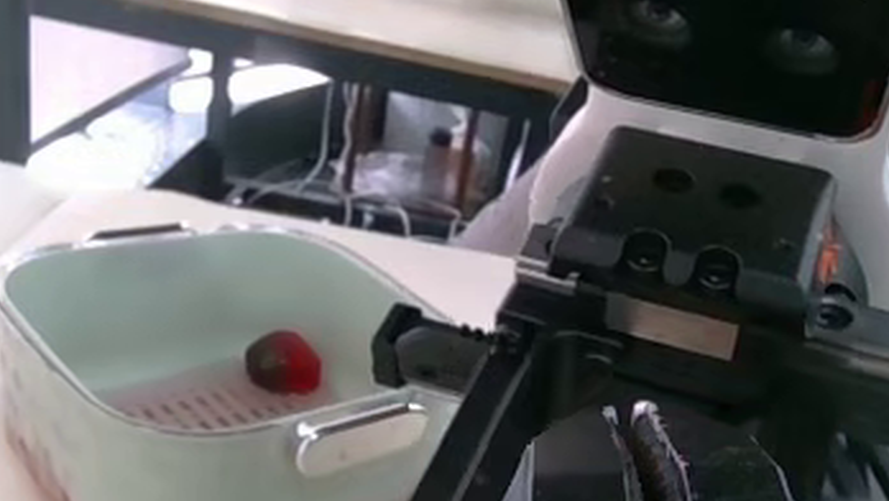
Q: camera to the single cherry distance pls
Say it as you would aloud.
A: Seventeen inches
Q: Distance of the colander from the lens? Say it as you would aloud.
A: Seventeen inches
Q: Is the single cherry more than 2 inches in width?
A: No
